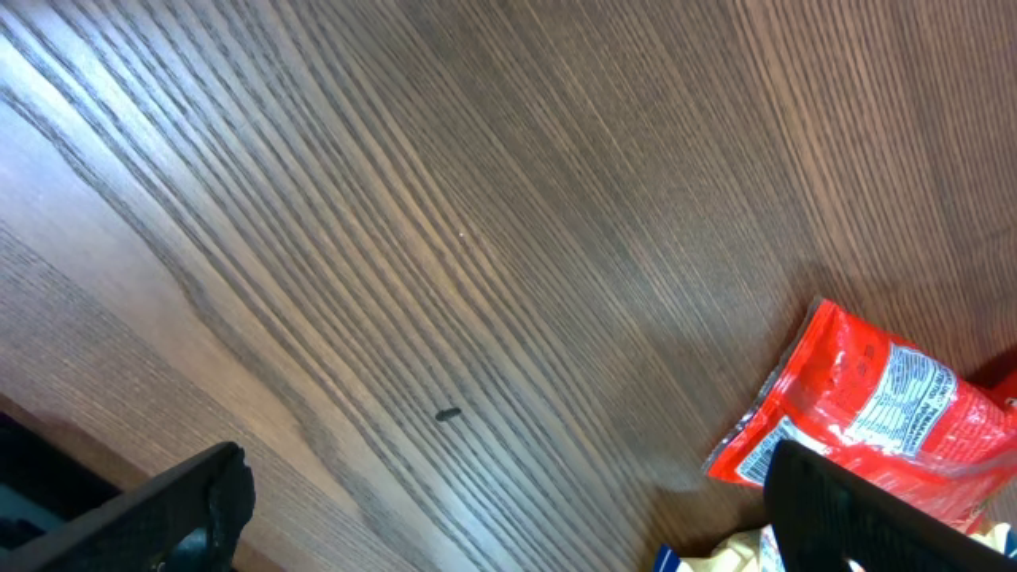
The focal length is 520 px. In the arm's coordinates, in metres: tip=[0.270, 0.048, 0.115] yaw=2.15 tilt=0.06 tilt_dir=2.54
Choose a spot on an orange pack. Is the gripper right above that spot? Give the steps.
Orange pack: pixel (860, 398)
Where the gripper would land: (491, 237)
Offset right in the image ≈ 0.171 m
Offset up in the image ≈ -0.075 m
Image right, in the arm's axes = (cos(yaw), sin(yaw)) = (cos(2.15), sin(2.15)) = (-0.547, 0.837)
Image up, in the arm's axes = (-sin(yaw), cos(yaw)) = (-0.837, -0.547)
Move = offset right × image right + offset up × image up = 0.171 × (-0.547, 0.837) + (-0.075) × (-0.837, -0.547) = (-0.031, 0.184) m
Goal = tip + move = (0.270, 0.048) + (-0.031, 0.184) = (0.239, 0.232) m
Length of the move = √((-0.031)² + 0.184²) = 0.187 m
Lined up (within 0.02 m)? 0.187 ≥ 0.02, so no
